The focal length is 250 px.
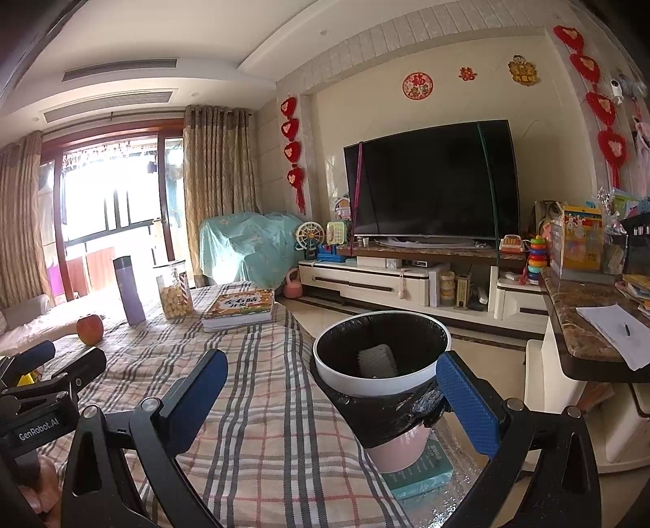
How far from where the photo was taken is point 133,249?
9.881 ft

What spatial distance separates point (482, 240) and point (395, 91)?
1281 mm

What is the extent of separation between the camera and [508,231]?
111.0 centimetres

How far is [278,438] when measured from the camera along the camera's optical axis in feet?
0.70

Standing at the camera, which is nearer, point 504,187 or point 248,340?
point 248,340

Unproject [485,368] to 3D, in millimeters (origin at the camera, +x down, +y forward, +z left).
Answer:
(402, 916, -696)

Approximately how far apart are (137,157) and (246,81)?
207.5 cm

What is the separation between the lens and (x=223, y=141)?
2424 millimetres

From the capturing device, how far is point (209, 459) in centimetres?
18.3

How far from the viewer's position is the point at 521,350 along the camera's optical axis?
37.55 inches

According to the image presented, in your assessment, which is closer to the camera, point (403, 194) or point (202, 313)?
point (202, 313)

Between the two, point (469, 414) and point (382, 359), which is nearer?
point (469, 414)

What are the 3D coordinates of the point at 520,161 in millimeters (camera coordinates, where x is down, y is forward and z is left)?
(-715, 1070, -1158)

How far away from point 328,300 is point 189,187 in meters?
1.90

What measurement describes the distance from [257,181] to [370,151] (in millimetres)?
1810

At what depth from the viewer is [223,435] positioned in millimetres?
217

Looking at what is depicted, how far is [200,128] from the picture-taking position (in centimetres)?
215.7
